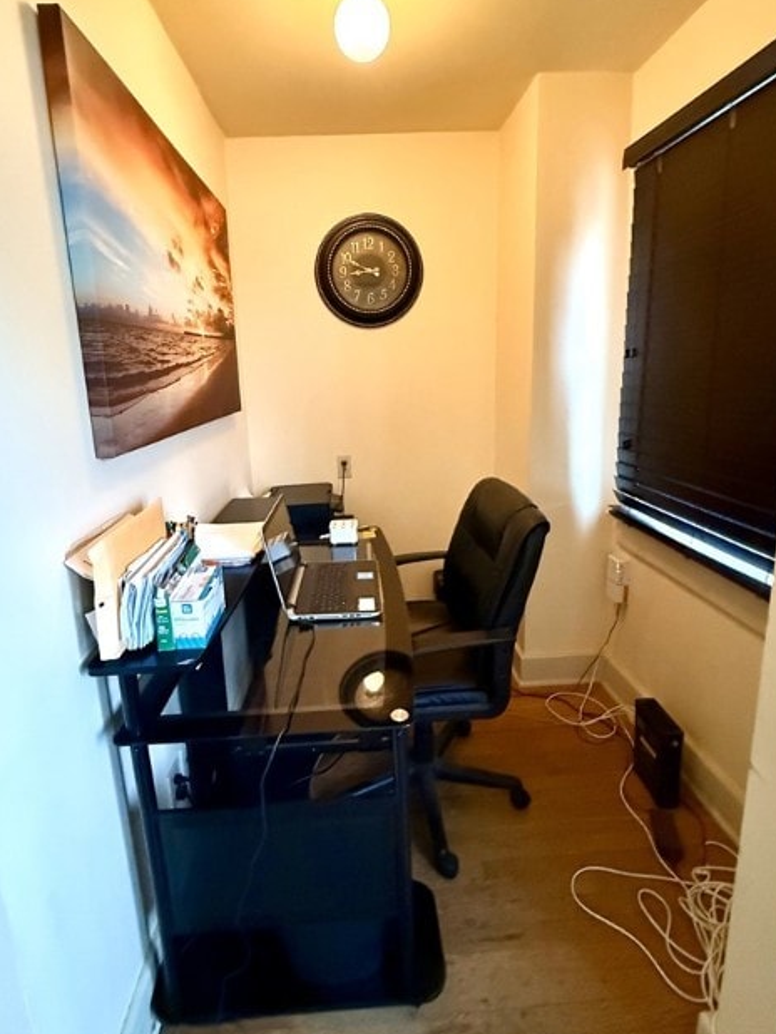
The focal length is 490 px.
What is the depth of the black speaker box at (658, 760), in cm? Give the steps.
Opposite edges: (659, 703), (656, 806)
Real span ≈ 33.8 cm
Span in the image = √((659 − 656)² + (806 − 703)²) = 103 px
Depth = focal length × real span / span in the image = 490 × 33.8 / 103 = 160.8 cm
